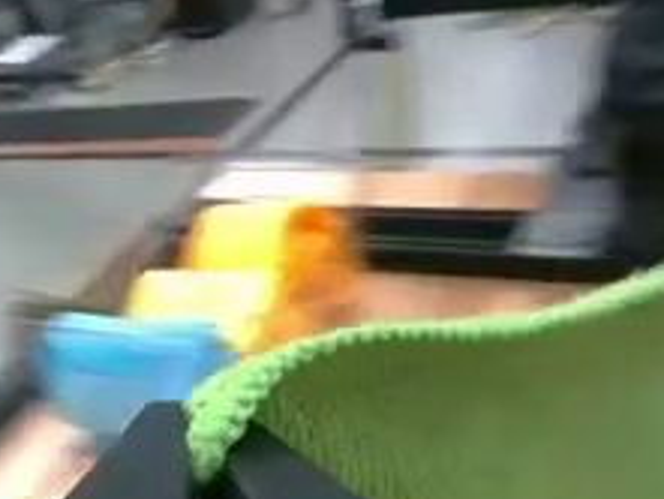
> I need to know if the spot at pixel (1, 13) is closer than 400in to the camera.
yes
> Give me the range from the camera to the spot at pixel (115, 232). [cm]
300cm
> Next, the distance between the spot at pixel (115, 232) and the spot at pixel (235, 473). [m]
2.99m
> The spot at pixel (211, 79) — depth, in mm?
4170mm
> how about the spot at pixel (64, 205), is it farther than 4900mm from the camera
no
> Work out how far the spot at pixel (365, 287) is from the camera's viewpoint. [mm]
751mm
